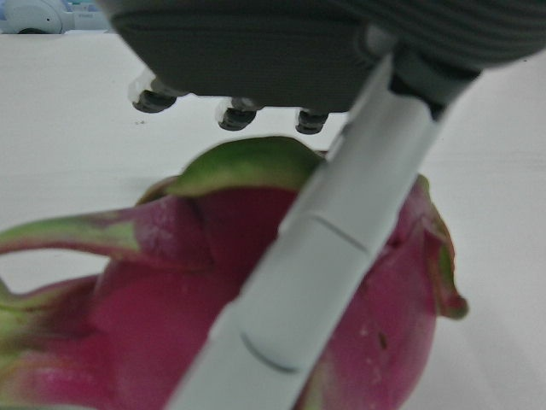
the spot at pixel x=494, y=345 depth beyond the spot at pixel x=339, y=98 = 8.1 centimeters
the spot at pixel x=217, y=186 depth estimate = 8.7 centimeters
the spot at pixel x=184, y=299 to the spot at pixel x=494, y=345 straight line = 16.0 centimeters
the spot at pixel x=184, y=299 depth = 8.5 centimeters
